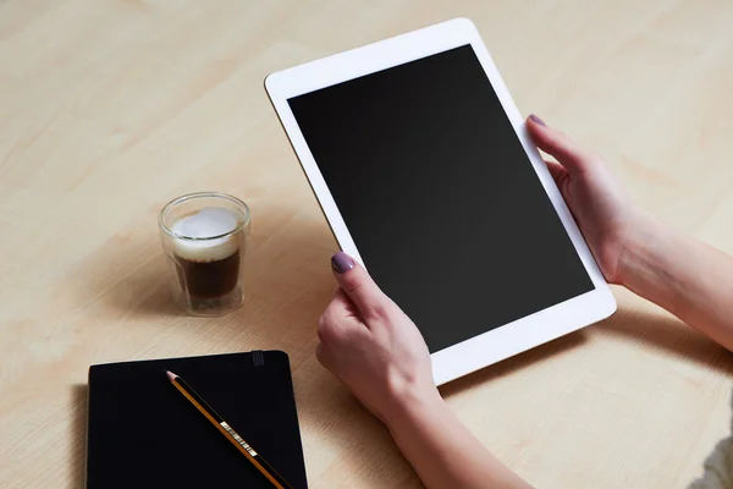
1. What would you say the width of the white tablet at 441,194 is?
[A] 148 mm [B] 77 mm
A
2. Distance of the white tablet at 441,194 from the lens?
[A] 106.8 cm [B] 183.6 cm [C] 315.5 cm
A
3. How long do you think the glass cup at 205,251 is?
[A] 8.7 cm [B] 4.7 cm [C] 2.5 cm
A
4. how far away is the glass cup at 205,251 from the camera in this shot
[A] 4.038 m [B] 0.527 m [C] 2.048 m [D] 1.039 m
D
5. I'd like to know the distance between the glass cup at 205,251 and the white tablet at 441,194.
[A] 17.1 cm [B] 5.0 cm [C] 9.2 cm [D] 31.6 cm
A
